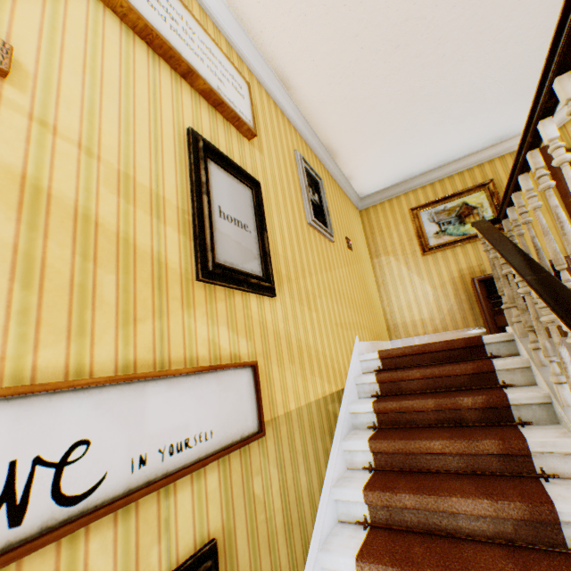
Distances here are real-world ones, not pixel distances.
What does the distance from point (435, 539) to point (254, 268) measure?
2060mm

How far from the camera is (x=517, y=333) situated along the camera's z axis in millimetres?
2676

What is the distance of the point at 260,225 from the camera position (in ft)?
7.30

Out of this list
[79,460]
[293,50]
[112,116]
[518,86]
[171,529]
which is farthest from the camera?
[518,86]

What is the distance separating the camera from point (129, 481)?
0.99 metres

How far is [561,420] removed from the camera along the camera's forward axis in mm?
2018

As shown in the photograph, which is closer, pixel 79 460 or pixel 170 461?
pixel 79 460

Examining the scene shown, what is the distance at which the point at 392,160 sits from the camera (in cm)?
507

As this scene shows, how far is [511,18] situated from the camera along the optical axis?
3.06 meters

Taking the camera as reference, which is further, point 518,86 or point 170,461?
point 518,86

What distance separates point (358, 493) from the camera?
2064mm

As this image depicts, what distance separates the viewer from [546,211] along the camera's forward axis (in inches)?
180

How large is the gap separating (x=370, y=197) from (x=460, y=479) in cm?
520

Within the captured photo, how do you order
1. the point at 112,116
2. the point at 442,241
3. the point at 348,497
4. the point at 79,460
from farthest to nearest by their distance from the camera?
the point at 442,241
the point at 348,497
the point at 112,116
the point at 79,460

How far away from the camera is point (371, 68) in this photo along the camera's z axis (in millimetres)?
3375

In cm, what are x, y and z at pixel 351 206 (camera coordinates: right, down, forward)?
(130, -156, 565)

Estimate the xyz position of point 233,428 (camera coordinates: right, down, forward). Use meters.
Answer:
(-0.27, 0.73, 1.45)

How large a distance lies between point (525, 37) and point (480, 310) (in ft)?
11.6

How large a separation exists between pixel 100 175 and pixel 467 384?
3225 millimetres

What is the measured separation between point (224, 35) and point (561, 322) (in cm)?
337

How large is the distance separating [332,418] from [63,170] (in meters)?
2.50

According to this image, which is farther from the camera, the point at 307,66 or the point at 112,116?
the point at 307,66

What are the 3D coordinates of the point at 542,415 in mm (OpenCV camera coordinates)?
(1944, 980, 2156)
